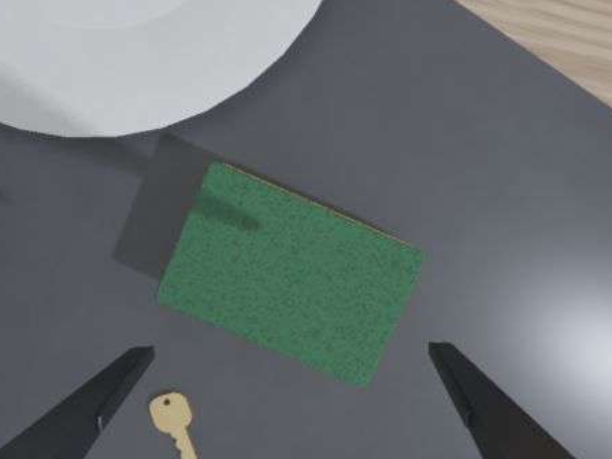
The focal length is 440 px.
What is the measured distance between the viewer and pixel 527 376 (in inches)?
9.75

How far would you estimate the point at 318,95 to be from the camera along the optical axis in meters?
0.232

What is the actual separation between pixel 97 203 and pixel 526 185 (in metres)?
0.234

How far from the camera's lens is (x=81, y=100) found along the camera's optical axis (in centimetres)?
21.7

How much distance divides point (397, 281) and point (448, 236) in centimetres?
5.0

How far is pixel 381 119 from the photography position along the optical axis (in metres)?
0.233

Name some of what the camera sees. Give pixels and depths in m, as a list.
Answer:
- sponge (289, 274): 0.210 m
- key (175, 422): 0.247 m

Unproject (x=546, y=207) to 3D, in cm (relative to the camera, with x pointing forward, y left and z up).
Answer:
(23.8, -13.3, 1.2)

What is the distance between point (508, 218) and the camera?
23.9cm

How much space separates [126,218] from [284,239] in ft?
0.304

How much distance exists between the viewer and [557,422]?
0.250 m

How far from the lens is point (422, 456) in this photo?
25.2 cm

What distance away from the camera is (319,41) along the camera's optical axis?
9.03 inches

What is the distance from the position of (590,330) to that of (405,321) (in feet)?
0.345

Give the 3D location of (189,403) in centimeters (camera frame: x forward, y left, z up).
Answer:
(24.9, 6.5, -9.8)
